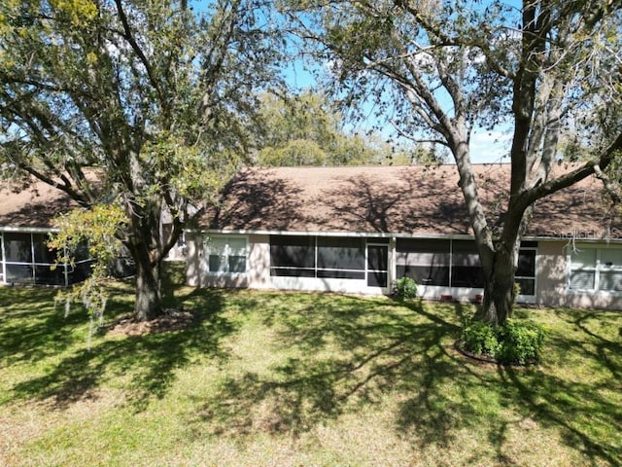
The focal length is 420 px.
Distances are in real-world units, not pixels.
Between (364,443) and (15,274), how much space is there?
18.2 metres

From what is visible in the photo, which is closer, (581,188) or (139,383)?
(139,383)

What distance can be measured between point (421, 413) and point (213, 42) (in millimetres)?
10116

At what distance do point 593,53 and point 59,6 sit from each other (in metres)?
8.39

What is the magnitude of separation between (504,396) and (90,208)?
357 inches

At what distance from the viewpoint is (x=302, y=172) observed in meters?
21.5

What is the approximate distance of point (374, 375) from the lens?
28.3 ft

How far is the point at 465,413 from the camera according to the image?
707cm

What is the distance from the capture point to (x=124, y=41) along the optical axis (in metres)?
11.0

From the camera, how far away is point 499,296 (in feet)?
32.4

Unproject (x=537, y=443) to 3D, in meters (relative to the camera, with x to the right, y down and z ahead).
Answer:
(3.39, 3.13, 6.21)

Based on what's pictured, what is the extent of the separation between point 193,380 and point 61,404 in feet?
7.43

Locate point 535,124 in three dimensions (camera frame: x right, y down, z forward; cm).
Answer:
(529, -257, 977)

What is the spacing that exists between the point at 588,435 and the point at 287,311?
8863 millimetres

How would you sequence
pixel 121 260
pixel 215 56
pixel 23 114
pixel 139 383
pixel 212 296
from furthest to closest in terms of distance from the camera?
1. pixel 121 260
2. pixel 212 296
3. pixel 215 56
4. pixel 23 114
5. pixel 139 383

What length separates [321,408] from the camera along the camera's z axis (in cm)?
721

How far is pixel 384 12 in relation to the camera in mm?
8508

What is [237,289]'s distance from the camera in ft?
57.0

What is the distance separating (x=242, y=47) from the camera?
1205cm

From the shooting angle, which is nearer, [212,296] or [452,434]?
[452,434]

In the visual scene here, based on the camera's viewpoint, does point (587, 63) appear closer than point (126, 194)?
Yes

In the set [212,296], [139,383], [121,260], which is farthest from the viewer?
[121,260]

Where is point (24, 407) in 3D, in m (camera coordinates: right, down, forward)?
(-4.91, 2.98, 7.13)
